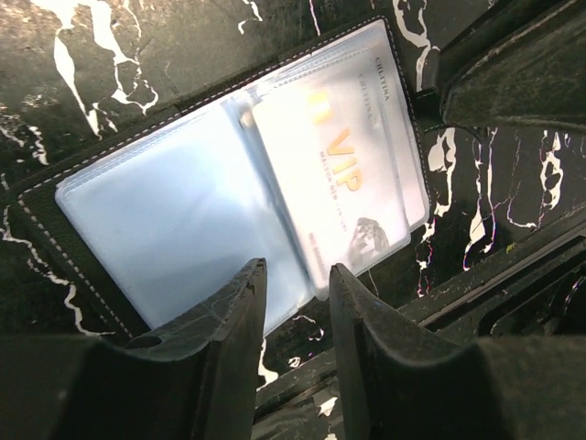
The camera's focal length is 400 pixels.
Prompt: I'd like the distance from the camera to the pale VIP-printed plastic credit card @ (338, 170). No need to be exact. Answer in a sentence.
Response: From the viewpoint of this photo, the pale VIP-printed plastic credit card @ (338, 170) is 17 cm away.

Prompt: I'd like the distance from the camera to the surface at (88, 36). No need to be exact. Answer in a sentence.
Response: From the viewpoint of this photo, the surface at (88, 36) is 12 cm away.

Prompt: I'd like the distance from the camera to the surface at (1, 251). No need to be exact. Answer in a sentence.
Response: From the viewpoint of this photo, the surface at (1, 251) is 13 cm away.

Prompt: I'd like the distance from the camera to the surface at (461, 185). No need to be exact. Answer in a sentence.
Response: From the viewpoint of this photo, the surface at (461, 185) is 22 cm away.

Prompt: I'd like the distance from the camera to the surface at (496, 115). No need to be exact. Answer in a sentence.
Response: From the viewpoint of this photo, the surface at (496, 115) is 10 cm away.

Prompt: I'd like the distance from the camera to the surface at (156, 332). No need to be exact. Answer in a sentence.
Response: From the viewpoint of this photo, the surface at (156, 332) is 8 cm away.

